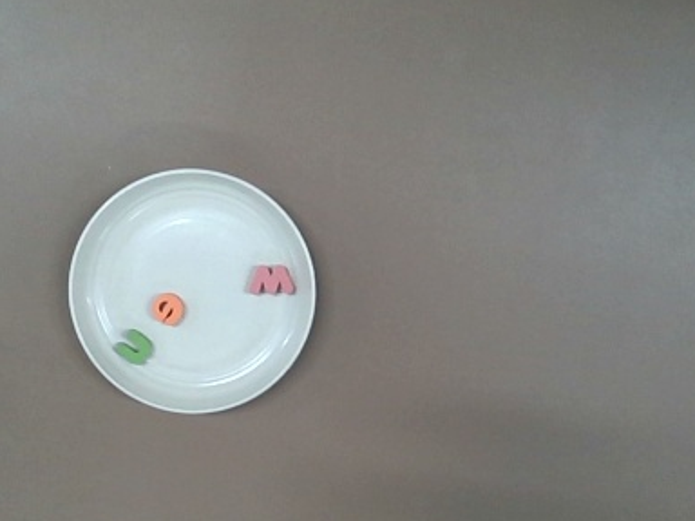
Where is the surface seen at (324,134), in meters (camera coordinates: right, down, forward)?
(-0.020, -0.101, 0.580)

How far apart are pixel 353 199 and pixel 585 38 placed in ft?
0.730

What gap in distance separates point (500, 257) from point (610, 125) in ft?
0.448

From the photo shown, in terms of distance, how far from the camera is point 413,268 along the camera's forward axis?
1.956 ft

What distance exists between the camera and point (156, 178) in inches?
21.52

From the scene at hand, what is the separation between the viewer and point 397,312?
0.598m

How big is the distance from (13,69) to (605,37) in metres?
0.475

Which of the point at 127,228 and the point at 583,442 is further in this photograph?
the point at 583,442

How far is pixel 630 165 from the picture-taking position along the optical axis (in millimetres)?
608

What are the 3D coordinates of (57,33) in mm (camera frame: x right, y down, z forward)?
(-233, -183, 551)

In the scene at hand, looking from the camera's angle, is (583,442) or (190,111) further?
(583,442)

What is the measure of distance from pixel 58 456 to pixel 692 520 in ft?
1.841

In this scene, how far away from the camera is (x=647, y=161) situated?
2.001 feet

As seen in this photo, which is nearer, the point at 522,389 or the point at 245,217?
the point at 245,217

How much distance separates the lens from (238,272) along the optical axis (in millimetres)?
574

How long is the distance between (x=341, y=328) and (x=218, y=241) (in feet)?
0.414

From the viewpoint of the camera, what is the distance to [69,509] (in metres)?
0.581

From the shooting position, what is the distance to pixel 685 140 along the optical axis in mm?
611

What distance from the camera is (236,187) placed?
55.6 centimetres

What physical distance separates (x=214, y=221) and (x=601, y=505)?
41.8 centimetres

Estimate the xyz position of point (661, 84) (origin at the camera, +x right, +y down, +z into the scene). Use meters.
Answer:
(0.249, -0.140, 0.606)
